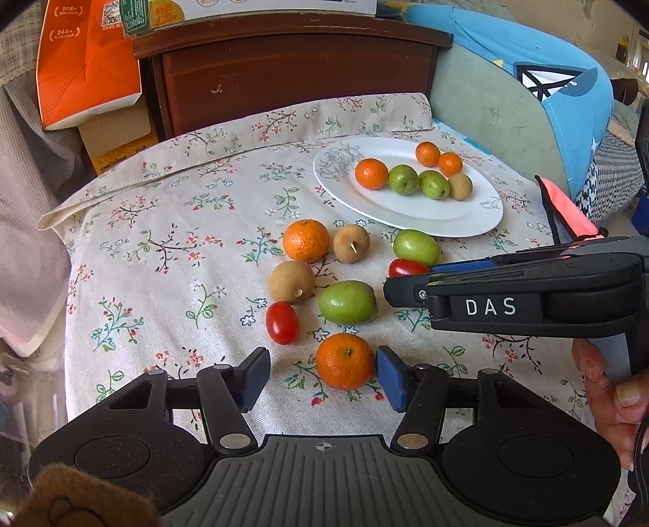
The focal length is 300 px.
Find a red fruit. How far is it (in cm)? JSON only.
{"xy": [282, 322], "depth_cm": 17.2}
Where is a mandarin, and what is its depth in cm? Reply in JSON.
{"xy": [343, 357], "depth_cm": 14.9}
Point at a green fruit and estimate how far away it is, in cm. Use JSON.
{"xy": [348, 303], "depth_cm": 17.4}
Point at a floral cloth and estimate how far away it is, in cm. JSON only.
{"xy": [172, 240], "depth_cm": 23.5}
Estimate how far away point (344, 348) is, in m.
0.152
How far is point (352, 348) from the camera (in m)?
0.152
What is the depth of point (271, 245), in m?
0.234
